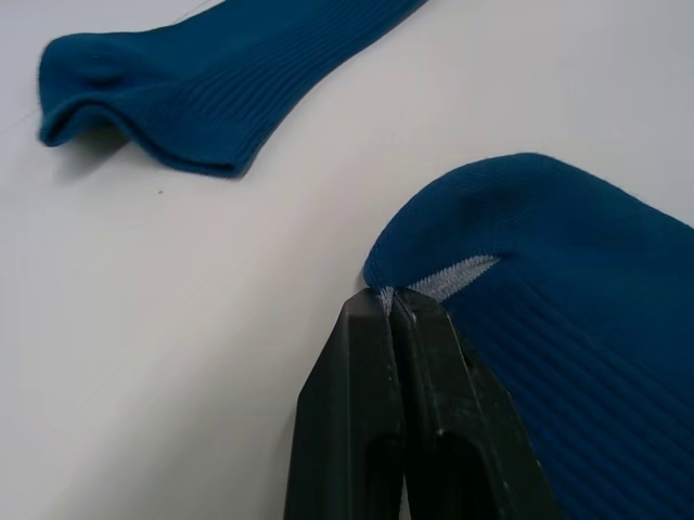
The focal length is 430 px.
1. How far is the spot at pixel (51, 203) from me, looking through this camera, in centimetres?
13.2 cm
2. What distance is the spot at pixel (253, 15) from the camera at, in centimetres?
19.5 cm
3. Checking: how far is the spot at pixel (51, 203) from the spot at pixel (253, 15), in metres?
0.123 m
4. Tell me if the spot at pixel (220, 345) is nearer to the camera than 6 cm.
no
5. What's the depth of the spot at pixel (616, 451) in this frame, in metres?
0.078 m
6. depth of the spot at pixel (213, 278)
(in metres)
0.113 m
